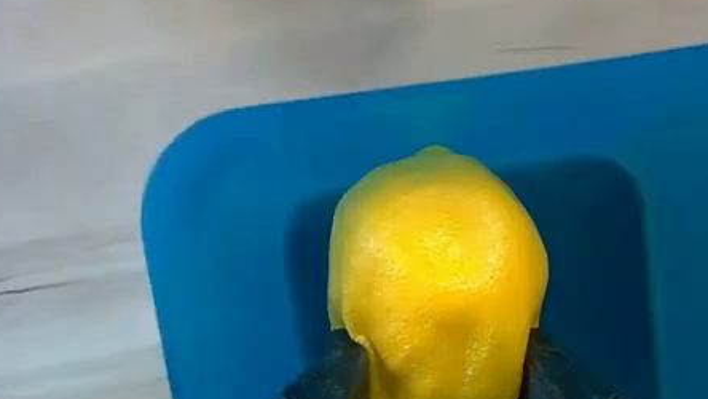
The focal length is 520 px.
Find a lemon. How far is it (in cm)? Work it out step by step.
Position in the image: (437, 310)
Opposite edges: (330, 312), (539, 312)
Span in pixels = 539 - 330 = 209 px
Real span ~ 4.0 cm
Depth = focal length * real span / span in pixels = 520 * 4.0 / 209 = 10.0 cm
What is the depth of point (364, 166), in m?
0.146
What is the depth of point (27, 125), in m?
0.152
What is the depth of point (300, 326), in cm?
15.1
